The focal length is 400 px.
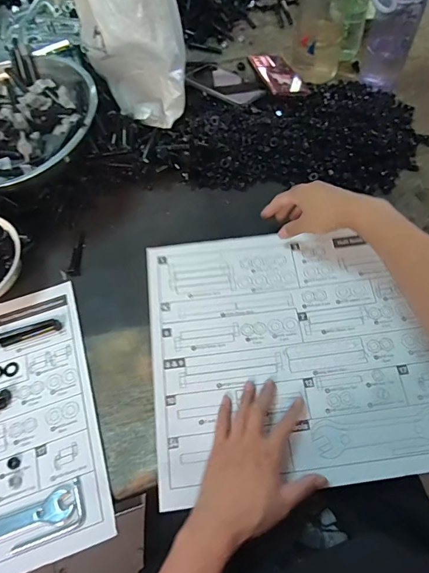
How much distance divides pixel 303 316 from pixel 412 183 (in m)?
0.310

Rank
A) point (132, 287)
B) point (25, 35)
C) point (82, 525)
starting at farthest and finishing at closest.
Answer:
point (25, 35) > point (132, 287) > point (82, 525)

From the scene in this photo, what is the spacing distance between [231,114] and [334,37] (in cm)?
27.3

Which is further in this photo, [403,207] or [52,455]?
[403,207]

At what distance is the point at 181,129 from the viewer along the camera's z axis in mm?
696

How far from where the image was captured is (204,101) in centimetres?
76.2

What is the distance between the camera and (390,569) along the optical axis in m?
0.343

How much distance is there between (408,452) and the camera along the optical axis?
457 millimetres

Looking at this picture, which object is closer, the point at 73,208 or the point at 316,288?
the point at 316,288

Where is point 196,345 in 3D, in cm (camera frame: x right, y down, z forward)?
(-2.3, 7.7, 52.7)

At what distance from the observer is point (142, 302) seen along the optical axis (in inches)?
23.28

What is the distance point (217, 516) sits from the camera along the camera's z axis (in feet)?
1.242

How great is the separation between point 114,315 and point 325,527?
37.7cm

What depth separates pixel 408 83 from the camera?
0.753m

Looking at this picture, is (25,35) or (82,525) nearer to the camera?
(82,525)

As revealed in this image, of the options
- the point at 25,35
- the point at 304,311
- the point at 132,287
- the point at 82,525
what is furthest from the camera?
the point at 25,35

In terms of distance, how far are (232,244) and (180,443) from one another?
0.279 meters

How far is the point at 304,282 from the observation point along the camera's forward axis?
55.7cm

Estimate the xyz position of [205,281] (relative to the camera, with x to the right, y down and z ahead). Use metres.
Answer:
(-0.012, -0.008, 0.564)

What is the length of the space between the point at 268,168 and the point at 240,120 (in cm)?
9.9

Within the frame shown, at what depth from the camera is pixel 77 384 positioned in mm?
526

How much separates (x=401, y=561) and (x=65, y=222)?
0.609 metres

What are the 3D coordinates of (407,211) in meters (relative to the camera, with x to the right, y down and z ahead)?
(0.305, -0.118, 0.619)
